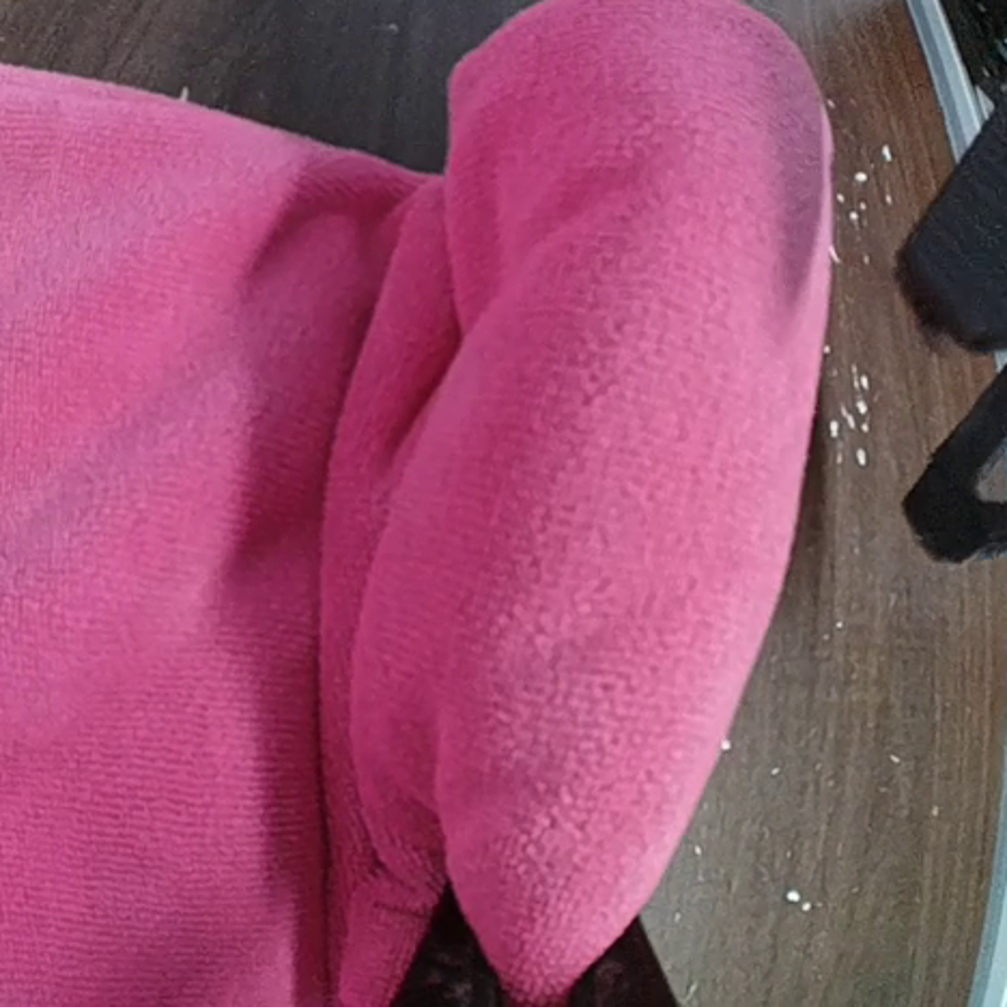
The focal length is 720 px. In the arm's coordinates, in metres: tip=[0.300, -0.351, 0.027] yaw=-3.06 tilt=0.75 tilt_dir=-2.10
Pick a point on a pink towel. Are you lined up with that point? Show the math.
Pink towel: at (310, 511)
Going straight down, the gripper lands at: (470, 845)
Error right in the picture ≈ -0.031 m
Error up in the picture ≈ 0.052 m
Picture right, in the arm's axes = (cos(yaw), sin(yaw)) = (cos(-3.06), sin(-3.06)) = (-0.997, -0.082)
Picture up, in the arm's axes = (-sin(yaw), cos(yaw)) = (0.082, -0.997)
Move = error right · picture right + error up · picture up = -0.031 · (-0.997, -0.082) + 0.052 · (0.082, -0.997) = (0.035, -0.049) m
Goal = tip + move = (0.300, -0.351) + (0.035, -0.049) = (0.335, -0.400) m
Distance to move = √(0.035² + (-0.049)²) = 0.060 m
Lined up (within 0.02 m)? 0.060 ≥ 0.02, so no
